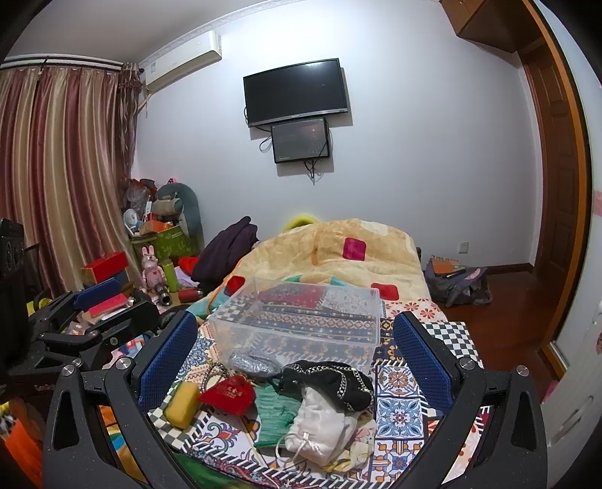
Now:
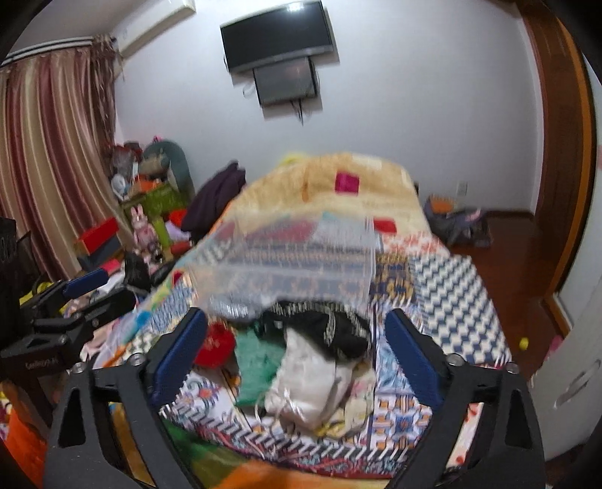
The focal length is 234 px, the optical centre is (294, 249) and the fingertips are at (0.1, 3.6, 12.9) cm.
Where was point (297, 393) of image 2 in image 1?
[314, 436]
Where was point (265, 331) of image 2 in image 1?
[284, 387]
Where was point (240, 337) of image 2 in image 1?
[259, 390]
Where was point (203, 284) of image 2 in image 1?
[222, 339]
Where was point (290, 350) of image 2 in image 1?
[308, 402]
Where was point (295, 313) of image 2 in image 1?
[314, 372]
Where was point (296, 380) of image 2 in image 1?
[313, 425]
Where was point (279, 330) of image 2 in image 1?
[296, 386]
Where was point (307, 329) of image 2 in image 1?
[323, 385]
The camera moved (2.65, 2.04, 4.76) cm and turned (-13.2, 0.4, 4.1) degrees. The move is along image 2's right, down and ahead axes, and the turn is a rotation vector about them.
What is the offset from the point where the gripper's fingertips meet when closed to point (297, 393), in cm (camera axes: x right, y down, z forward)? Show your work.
Same point in image 1: (314, 436)
Lens distortion: too large to triangulate
Estimated depth ≈ 15.7 cm
Right of the camera ≈ 0.3 cm
Down from the camera ≈ 11.2 cm
From the fingertips = (right, down, depth) − fingertips = (0.3, 11.2, 15.7) − (0.1, 3.6, 12.9) = (0.2, 7.6, 2.8) cm
Between the fingers? no
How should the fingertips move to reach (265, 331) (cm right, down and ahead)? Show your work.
Same point in image 1: (284, 387)
Lens distortion: significant, but it mostly cancels in the depth
Without the rotation = (284, 387) rotated by (13.2, -0.4, -4.1) degrees = (291, 322)
Disparity in x = 291 − 265 = 26 px
Pixels from centre = 291 − 294 = -3 px
Depth = (focal length × move right − pixels from centre × move ahead) ÷ disparity = (234 × 2.65 − (-3) × 4.76) ÷ 26 = (620.1 − (-14.28)) ÷ 26 = 634.38 ÷ 26 = 24.4 cm
Right of the camera ≈ -3.1 cm
Down from the camera ≈ 9.1 cm
From the fingertips = (right, down, depth) − fingertips = (-3.1, 9.1, 24.4) − (0.1, 3.6, 12.9) = (-3.2, 5.5, 11.5) cm
Between the fingers? no
